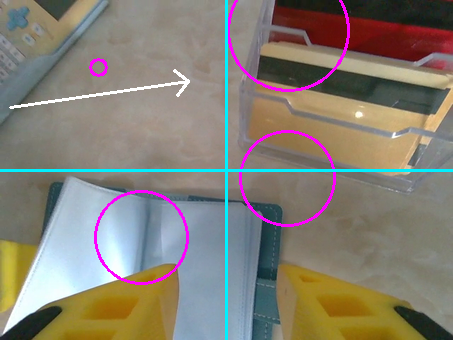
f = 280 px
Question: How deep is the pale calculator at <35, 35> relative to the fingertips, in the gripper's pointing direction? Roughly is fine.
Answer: Roughly 161mm ahead of the tips.

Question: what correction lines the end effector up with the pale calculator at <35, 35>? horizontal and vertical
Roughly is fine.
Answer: Shift 142mm to the left and 75mm up.

